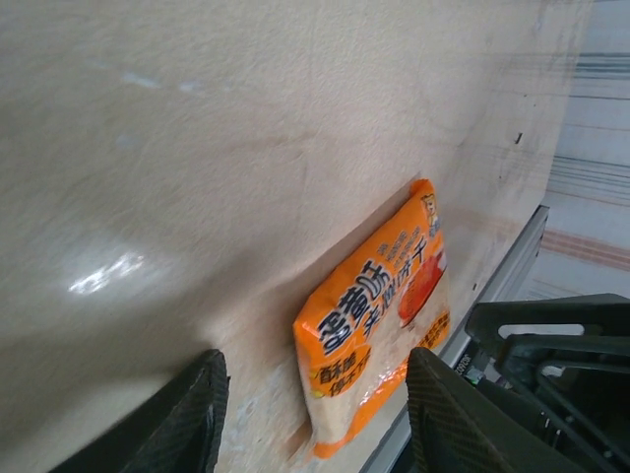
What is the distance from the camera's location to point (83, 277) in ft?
0.213

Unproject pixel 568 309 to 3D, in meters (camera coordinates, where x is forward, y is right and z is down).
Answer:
(0.176, 0.119, 0.035)

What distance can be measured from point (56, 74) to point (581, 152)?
545 millimetres

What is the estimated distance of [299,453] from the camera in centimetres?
14.7

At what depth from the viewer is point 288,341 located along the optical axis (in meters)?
0.119

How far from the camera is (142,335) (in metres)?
0.077

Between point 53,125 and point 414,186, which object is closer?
point 53,125

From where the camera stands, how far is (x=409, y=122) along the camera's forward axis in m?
0.139

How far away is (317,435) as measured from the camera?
0.133 m

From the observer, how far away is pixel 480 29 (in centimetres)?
16.6

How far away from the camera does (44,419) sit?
6.7 cm

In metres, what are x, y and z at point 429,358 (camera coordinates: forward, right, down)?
(0.085, 0.026, 0.027)

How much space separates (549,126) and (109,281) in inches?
15.42

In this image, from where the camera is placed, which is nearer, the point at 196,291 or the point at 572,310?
the point at 196,291

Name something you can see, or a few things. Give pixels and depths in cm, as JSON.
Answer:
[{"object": "packet", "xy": [379, 310], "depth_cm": 12.6}]

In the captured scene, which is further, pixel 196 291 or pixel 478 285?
pixel 478 285

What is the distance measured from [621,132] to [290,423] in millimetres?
490

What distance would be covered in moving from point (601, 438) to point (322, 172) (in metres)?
0.133
